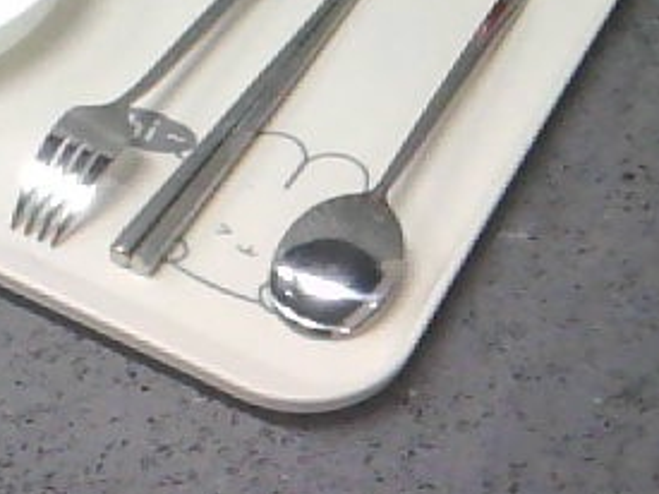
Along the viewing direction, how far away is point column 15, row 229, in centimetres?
35.1 cm

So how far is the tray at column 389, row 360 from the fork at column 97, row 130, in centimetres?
12.0 cm

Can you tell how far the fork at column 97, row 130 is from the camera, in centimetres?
36.4 cm

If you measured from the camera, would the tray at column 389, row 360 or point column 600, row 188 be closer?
the tray at column 389, row 360

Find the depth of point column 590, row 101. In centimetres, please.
41.9 cm

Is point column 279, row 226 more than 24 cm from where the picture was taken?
yep

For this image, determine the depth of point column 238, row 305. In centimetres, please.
34.1 cm

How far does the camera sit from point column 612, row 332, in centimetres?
35.0 cm

